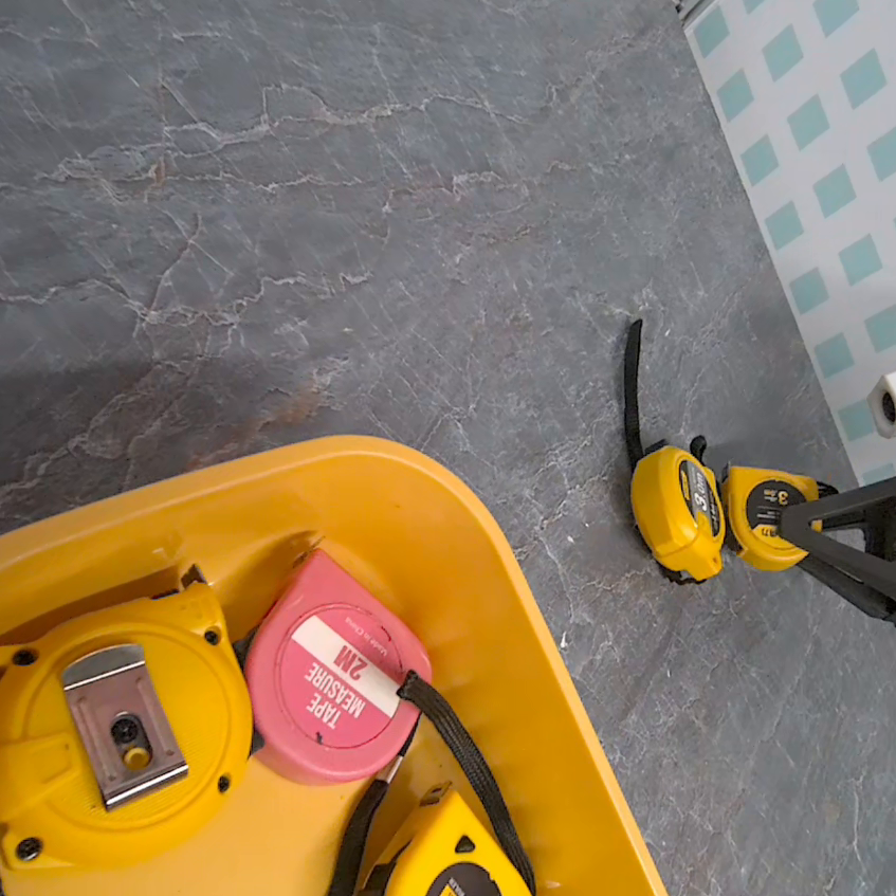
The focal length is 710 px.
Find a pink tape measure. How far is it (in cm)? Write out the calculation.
Pixel: (333, 655)
Endpoints: (255, 632), (409, 736)
Span in pixels = √((409 − 255)² + (736 − 632)²) = 186 px
True span ≈ 5.8 cm
Depth = focal length × true span ÷ span in pixels = 710 × 5.8 ÷ 186 = 22.1 cm
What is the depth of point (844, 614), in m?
0.515
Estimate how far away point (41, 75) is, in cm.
23.1
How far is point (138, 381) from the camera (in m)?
0.227
